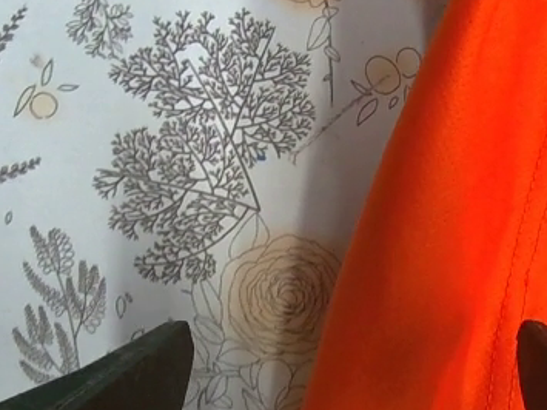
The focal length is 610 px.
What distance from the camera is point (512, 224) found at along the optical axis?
6.45 inches

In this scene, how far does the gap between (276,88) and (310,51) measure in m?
0.02

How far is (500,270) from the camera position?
16.3 cm

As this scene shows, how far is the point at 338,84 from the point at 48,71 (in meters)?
0.09

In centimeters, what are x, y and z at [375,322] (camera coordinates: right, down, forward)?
(2.7, 3.1, 15.6)

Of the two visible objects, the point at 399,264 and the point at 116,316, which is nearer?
the point at 399,264

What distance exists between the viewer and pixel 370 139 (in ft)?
0.64

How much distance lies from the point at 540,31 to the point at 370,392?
0.355ft

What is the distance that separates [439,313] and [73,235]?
10.7 cm

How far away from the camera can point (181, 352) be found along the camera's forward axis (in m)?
0.14

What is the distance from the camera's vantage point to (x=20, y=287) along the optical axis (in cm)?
18.0

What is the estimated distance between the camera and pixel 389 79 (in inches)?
7.76

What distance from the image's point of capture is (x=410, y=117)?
0.16m

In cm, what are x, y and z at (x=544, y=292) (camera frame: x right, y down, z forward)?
(8.5, 2.7, 17.9)

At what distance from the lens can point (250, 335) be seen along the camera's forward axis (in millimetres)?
185

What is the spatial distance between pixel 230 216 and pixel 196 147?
2.3 centimetres

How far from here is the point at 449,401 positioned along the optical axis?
0.16 meters

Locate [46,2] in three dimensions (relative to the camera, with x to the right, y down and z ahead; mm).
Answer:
(-64, -58, 189)

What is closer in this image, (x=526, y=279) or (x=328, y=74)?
(x=526, y=279)

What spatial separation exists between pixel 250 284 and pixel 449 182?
0.225ft

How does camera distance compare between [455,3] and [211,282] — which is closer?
[455,3]
